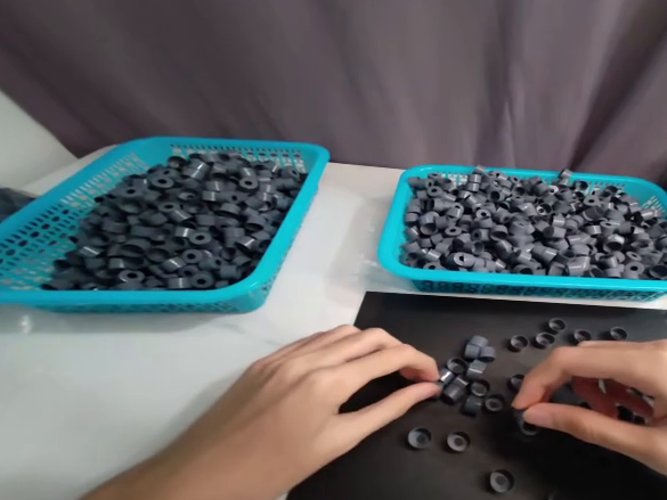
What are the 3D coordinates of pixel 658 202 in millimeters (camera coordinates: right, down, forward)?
(326, -71, 295)

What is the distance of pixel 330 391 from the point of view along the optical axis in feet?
0.579

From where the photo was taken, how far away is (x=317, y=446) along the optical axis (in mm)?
179

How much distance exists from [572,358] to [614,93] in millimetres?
375

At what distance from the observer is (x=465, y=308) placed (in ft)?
0.986

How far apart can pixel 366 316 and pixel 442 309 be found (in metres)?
0.065

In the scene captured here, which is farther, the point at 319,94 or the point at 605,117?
the point at 319,94

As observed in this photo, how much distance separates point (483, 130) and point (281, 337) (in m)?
0.365

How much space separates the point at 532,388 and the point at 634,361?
0.058 m

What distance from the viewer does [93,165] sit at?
443 mm

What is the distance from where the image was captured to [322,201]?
1.518ft

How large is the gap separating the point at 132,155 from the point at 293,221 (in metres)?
0.241

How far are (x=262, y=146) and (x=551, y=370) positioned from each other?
43.3 cm

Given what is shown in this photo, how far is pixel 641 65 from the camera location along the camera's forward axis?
28.4 cm

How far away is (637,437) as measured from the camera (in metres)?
0.116

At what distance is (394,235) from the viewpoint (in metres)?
0.311

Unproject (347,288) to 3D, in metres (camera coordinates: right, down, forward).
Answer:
(0.013, 0.046, 0.340)

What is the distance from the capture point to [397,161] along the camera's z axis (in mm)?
498

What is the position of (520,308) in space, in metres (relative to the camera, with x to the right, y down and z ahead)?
(0.159, 0.068, 0.287)
